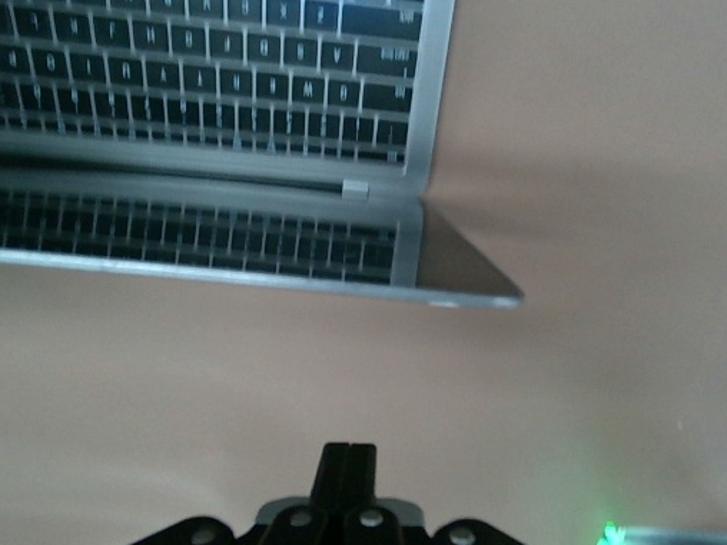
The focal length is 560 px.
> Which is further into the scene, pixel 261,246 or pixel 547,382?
pixel 547,382
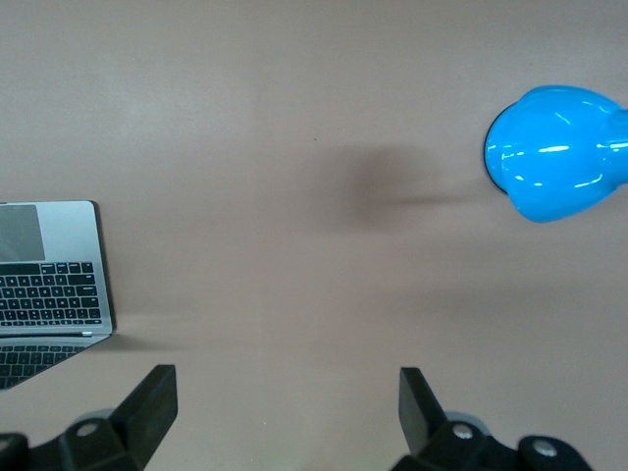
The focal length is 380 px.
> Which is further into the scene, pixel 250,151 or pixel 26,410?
pixel 26,410
